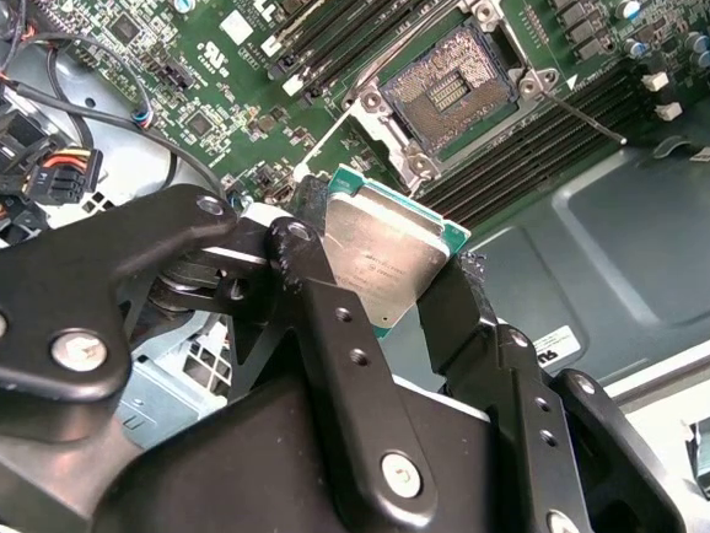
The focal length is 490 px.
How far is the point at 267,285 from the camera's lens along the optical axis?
11.4cm

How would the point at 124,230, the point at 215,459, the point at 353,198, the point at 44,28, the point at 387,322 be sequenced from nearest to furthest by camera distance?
the point at 215,459 → the point at 124,230 → the point at 353,198 → the point at 387,322 → the point at 44,28

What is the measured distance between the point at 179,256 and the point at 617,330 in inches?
7.32

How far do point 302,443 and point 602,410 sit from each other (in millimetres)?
69

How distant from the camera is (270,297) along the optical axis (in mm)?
114

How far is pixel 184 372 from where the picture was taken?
0.283 metres

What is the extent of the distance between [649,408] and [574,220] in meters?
0.123

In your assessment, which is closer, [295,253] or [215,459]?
[215,459]

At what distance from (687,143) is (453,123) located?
0.123 meters

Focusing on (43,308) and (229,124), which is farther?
(229,124)

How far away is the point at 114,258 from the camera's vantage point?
82mm

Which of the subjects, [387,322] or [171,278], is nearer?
[171,278]

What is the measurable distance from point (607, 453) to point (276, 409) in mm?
68

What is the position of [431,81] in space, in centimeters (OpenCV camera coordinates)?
(4.1, -9.9, 26.0)

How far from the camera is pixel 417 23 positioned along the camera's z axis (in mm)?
245

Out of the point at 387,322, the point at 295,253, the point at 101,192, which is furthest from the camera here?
the point at 101,192

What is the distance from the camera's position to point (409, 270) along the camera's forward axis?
152 millimetres

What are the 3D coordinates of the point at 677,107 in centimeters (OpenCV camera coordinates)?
(17.0, -8.4, 25.5)

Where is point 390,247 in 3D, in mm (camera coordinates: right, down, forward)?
(11, -6, 147)

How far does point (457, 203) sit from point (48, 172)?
0.712ft

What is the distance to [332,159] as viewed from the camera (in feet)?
0.944

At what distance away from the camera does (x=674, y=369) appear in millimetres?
177

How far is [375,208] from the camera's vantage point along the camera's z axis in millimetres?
143
